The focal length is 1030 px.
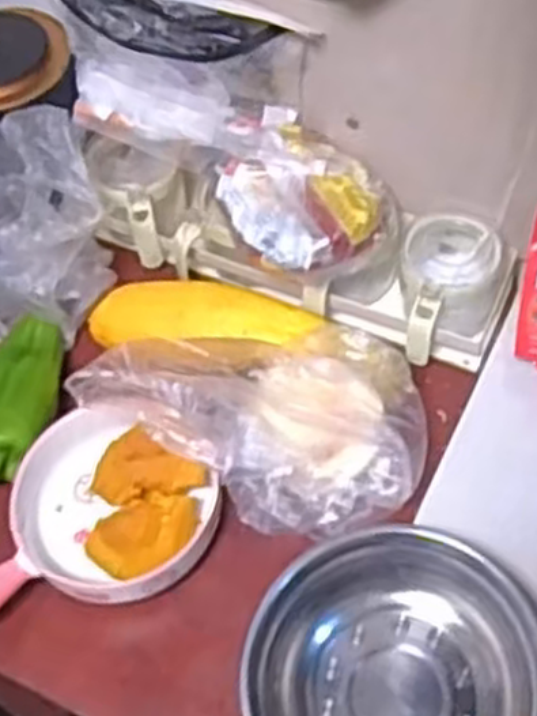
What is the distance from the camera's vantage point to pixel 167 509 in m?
0.777

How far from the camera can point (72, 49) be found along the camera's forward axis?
87.4cm

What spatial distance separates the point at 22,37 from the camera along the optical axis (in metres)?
0.872

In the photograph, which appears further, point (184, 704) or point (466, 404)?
point (466, 404)

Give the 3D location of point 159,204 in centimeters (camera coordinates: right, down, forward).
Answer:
(-9.7, -13.6, 91.0)

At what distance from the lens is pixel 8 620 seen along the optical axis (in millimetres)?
791

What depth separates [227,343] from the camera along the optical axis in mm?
772

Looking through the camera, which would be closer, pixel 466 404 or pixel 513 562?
pixel 513 562

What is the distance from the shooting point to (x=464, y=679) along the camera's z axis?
2.394ft

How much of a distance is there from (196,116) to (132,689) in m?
0.443

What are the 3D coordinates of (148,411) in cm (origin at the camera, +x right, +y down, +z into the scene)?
(-8.8, 3.8, 77.1)

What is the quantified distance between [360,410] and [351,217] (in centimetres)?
14.8

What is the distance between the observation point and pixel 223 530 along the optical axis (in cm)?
78.7

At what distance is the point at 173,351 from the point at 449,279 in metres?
0.236

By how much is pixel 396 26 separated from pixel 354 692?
468 mm

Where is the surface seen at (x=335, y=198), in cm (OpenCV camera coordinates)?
(5.2, -12.6, 79.8)

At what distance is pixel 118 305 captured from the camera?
0.856 m

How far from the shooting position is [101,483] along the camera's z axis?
0.793 metres

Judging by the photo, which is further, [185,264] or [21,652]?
[185,264]

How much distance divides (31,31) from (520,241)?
17.84 inches

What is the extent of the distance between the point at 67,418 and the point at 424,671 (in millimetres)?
326

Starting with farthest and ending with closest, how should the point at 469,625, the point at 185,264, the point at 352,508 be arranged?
the point at 185,264
the point at 352,508
the point at 469,625

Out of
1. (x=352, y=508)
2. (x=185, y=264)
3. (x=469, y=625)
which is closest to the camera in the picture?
(x=469, y=625)
